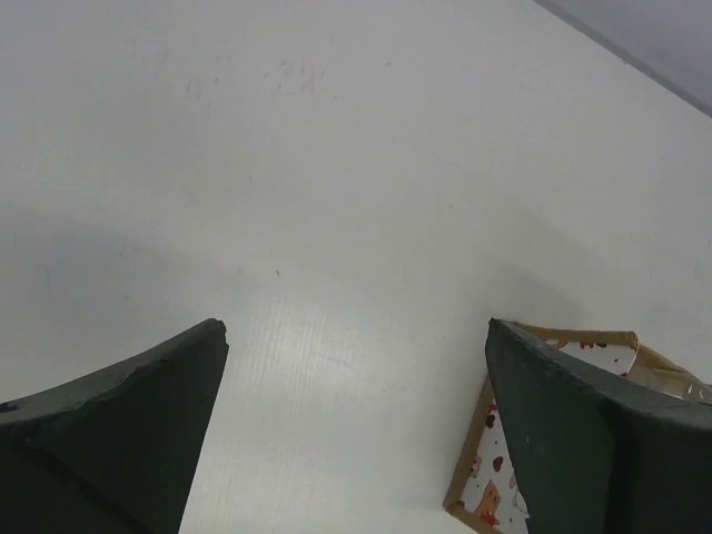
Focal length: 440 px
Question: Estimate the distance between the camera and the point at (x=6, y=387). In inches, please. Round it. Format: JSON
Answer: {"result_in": 13}

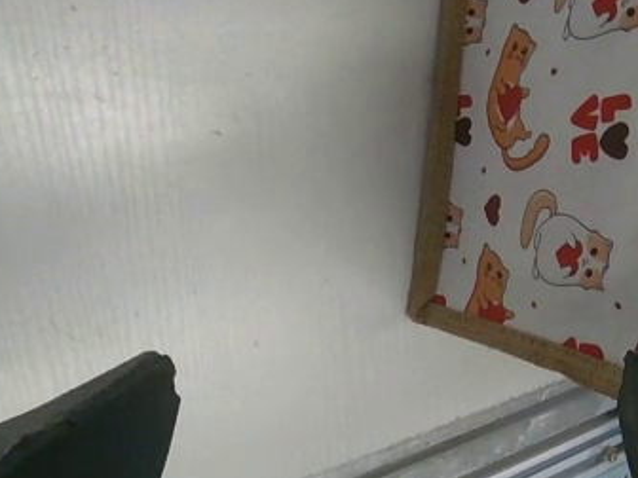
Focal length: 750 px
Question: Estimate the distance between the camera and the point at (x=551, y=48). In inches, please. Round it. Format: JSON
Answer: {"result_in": 13}

